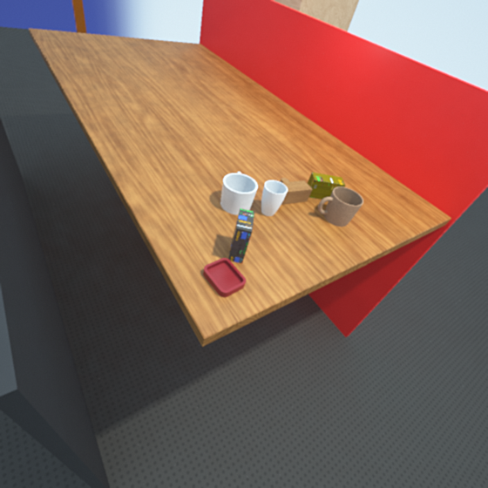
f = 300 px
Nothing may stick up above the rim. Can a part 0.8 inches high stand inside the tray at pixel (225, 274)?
no
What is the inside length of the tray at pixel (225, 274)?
around 2.4 inches
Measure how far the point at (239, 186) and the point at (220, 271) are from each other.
around 10.1 inches
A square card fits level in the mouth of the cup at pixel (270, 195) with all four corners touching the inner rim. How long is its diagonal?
around 2.0 inches
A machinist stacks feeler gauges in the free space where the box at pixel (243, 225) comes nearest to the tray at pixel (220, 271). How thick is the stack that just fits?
around 0.3 inches
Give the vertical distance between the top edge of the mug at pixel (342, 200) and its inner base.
around 2.6 inches
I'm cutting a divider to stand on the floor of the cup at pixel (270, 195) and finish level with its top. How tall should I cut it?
around 2.8 inches
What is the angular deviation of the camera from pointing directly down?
around 46°
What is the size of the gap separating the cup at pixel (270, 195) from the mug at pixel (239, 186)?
around 0.6 inches
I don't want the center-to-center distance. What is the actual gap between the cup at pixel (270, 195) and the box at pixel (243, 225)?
around 4.3 inches
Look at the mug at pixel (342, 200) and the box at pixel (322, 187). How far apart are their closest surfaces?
around 1.5 inches
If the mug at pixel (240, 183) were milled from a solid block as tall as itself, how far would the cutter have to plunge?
around 2.3 inches
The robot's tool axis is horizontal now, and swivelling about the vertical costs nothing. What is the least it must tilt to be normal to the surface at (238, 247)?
around 0°
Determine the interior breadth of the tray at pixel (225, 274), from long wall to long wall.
around 1.8 inches
